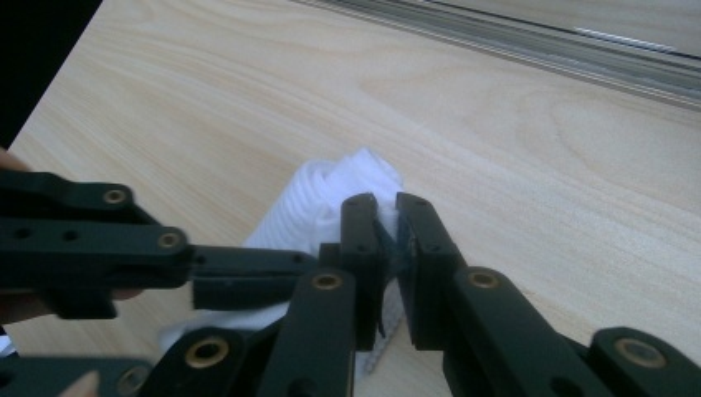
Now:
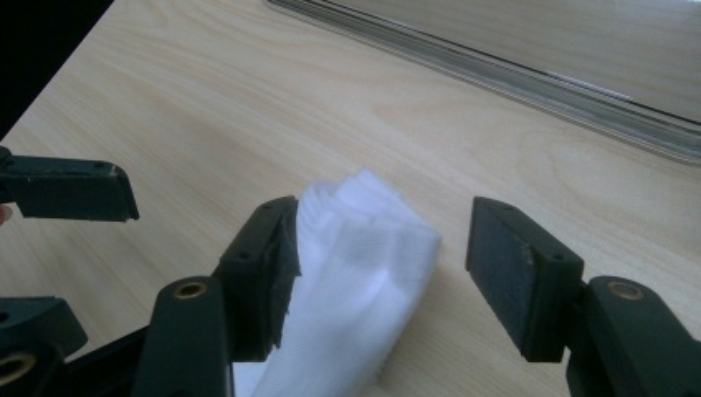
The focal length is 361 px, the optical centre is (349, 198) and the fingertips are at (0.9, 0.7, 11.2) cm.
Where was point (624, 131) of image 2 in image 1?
[640, 83]
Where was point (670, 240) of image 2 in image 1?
[698, 207]
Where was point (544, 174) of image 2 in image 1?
[547, 139]
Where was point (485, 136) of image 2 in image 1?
[480, 103]
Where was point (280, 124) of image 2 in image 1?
[264, 109]
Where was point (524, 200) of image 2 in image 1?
[526, 170]
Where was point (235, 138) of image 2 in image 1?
[222, 127]
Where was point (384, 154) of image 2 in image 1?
[372, 132]
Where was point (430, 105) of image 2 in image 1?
[419, 74]
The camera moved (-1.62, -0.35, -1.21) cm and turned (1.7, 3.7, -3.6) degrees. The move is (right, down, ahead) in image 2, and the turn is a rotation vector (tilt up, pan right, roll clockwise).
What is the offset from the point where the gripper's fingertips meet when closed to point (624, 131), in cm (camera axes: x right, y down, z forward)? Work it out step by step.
In image 1: (640, 83)
Lens distortion: small
With the camera's turn undone = (640, 83) rotated by (-1.7, -3.7, 3.6) degrees = (607, 117)
Parallax in x = 607 - 624 = -17 px
Pixels from centre = 607 - 349 = 258 px
Depth = (focal length * move right - pixels from centre * move ahead) / parallax = (361 * (-1.62) - 258 * (-1.21)) / (-17) = (-584.82 - (-312.18)) / (-17) = -272.64 / (-17) = 16.0 cm
Right of the camera = (x - centre x) * depth / focal length = (624 - 349) * 16.0 / 361 = 12.2 cm
Down from the camera = (y - centre y) * depth / focal length = (131 - 198) * 16.0 / 361 = -3.0 cm
Offset = (right, down, depth) - fingertips = (12.2, -3.0, 16.0) - (0.9, 0.7, 11.2) = (11.3, -3.7, 4.8) cm
Would closing now pinch that exact spot? no
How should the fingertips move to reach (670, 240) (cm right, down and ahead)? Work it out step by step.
In image 1: (698, 207)
Lens distortion: small, but the parallax is too slight for a reliable depth
Depth ≈ 13.6 cm
Right of the camera = (x - centre x) * depth / focal length = (670 - 349) * 13.6 / 361 = 12.1 cm
Down from the camera = (y - centre y) * depth / focal length = (240 - 198) * 13.6 / 361 = 1.6 cm
Offset = (right, down, depth) - fingertips = (12.1, 1.6, 13.6) - (0.9, 0.7, 11.2) = (11.2, 0.9, 2.4) cm
Would closing now pinch that exact spot? no
